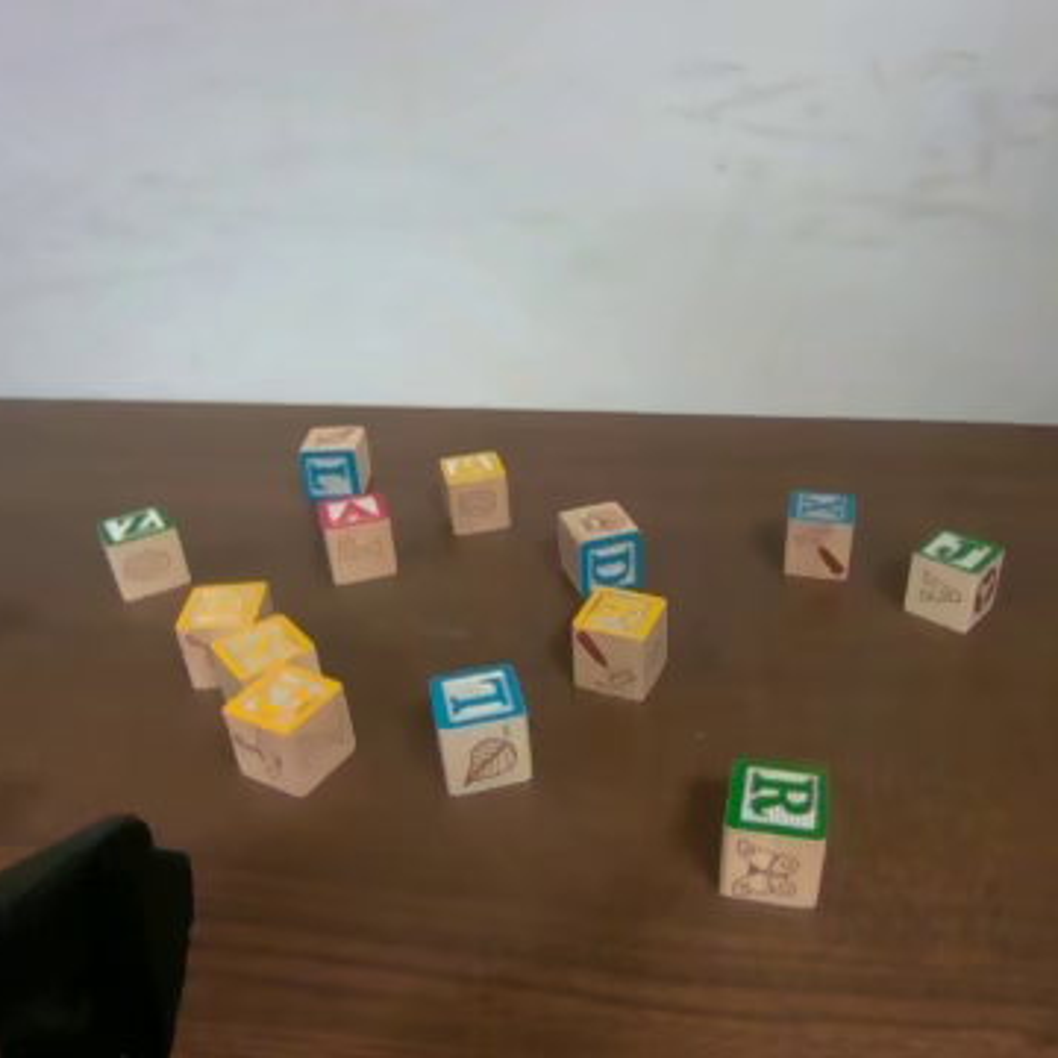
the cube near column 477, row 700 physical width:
30 millimeters
